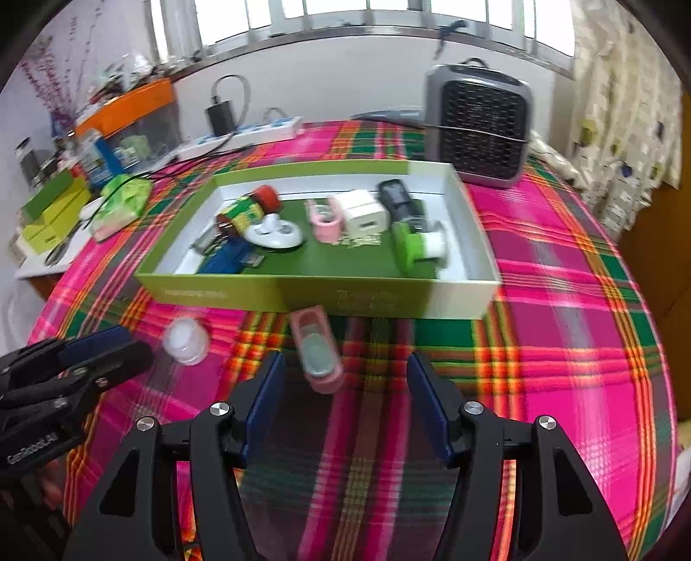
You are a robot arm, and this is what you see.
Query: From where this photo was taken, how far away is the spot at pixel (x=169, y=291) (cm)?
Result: 16.1 cm
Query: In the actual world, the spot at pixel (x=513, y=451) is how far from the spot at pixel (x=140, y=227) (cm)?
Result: 40.7 cm
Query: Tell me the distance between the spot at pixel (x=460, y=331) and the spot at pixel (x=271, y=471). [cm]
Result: 12.9 cm
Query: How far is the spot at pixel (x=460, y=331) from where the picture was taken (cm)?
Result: 14.5 cm
